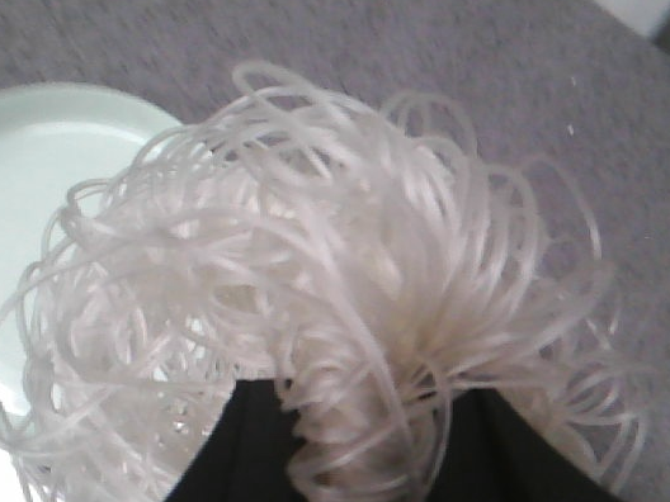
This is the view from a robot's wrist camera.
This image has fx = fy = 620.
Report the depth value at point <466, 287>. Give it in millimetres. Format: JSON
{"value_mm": 123}

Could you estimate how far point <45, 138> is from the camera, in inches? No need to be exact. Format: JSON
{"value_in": 14}

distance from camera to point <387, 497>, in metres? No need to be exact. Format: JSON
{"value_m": 0.09}

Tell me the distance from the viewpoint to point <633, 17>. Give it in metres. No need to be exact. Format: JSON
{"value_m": 0.43}

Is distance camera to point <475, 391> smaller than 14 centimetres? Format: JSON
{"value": true}

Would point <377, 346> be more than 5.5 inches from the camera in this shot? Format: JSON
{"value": false}

